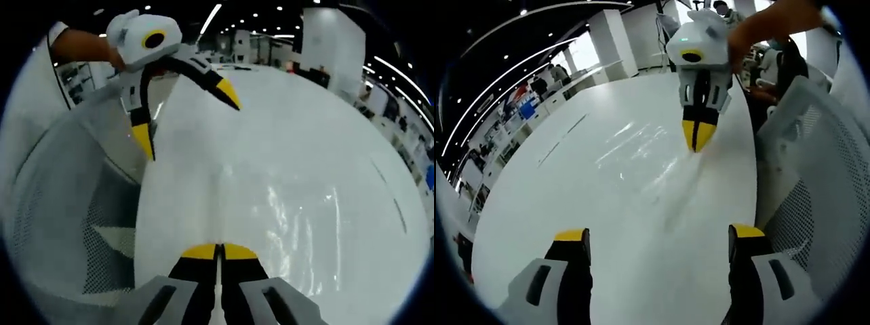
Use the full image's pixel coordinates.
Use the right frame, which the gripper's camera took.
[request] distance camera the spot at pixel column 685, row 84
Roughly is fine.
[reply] Close to 7 inches.
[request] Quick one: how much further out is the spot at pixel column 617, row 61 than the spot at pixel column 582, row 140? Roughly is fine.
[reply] By about 105 inches.
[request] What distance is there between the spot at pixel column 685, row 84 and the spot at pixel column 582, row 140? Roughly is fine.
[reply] Around 13 inches.
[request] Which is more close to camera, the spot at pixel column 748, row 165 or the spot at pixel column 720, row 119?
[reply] The closer one is the spot at pixel column 748, row 165.
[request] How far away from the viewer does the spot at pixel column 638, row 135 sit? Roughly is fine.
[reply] 13 inches from the camera.
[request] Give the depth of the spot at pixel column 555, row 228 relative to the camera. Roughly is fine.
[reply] Depth: 8 inches.
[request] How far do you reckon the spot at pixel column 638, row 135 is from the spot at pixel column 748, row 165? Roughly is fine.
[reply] Straight line: 10 inches.
